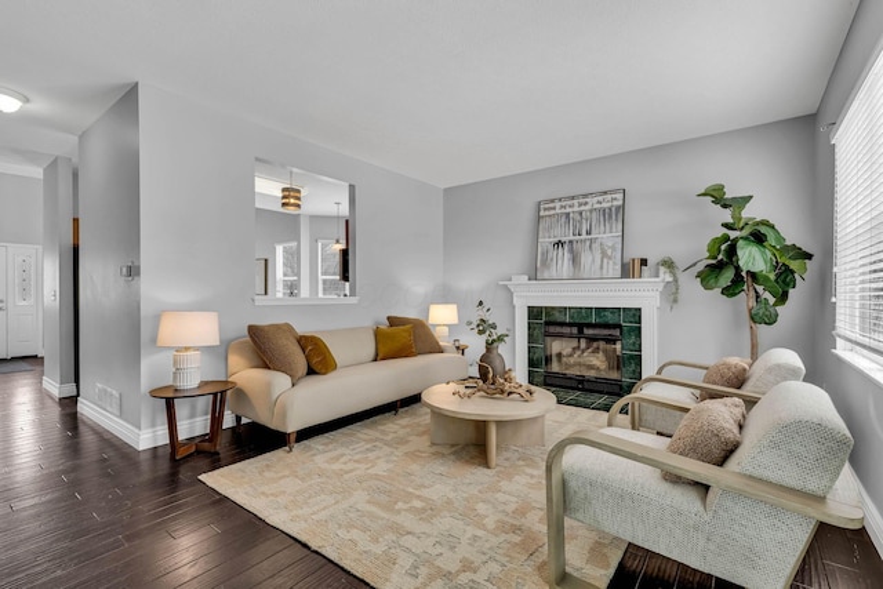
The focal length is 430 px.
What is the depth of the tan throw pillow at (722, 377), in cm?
281.4
